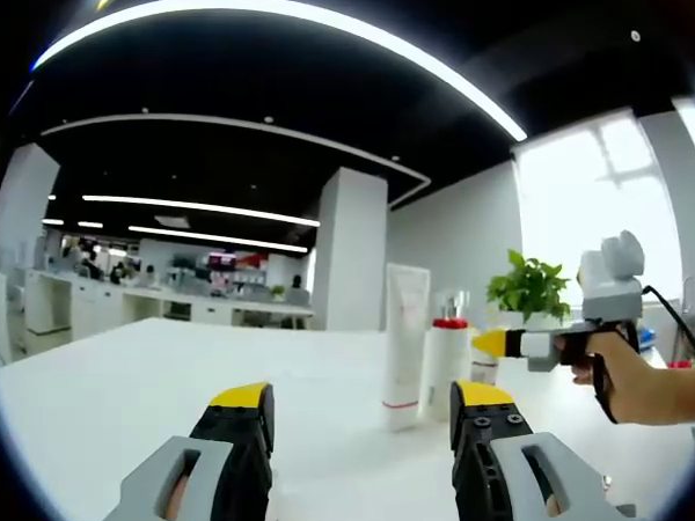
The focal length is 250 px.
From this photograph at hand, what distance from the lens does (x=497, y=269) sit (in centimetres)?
228.8

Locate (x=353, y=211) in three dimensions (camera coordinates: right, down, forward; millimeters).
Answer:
(80, -629, 3100)

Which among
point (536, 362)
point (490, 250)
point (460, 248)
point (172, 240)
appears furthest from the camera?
point (172, 240)

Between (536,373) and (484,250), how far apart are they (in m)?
2.432

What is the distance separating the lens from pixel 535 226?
6.251 ft

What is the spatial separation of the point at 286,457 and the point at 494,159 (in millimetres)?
3243

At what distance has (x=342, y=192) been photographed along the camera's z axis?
10.076 ft

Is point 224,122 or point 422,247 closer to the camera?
point 224,122

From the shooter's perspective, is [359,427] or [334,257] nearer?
[359,427]

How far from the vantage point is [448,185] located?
315.7 cm

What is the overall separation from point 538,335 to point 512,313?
781mm

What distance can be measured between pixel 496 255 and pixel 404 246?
5.854 ft

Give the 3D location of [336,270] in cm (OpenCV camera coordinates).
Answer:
(-13.1, 11.7, 292.6)

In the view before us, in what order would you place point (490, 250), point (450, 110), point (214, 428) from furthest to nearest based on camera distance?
point (490, 250) > point (450, 110) > point (214, 428)

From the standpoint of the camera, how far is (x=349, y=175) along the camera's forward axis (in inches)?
123.47

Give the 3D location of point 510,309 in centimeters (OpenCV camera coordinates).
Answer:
(61.8, 18.1, 77.2)

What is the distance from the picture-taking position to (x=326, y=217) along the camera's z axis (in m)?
3.360

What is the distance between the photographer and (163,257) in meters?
4.226

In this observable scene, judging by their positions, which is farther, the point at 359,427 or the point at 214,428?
the point at 359,427

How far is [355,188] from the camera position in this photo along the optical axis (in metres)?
3.145

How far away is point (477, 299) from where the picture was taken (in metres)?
2.471

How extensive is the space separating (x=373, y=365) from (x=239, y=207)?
4.707 metres

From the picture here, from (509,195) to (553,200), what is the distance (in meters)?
0.561
